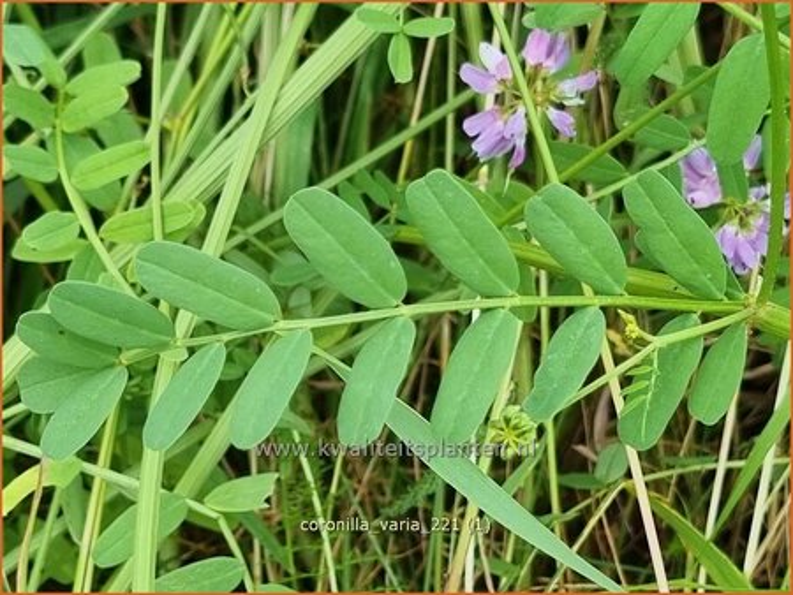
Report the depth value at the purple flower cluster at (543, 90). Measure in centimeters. 29.7 cm
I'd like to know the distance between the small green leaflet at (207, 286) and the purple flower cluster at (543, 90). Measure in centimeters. 7.8 cm
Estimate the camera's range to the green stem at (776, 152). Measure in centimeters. 24.2 cm
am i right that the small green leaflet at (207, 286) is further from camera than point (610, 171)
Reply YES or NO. NO
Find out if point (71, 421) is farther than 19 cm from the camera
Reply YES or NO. YES
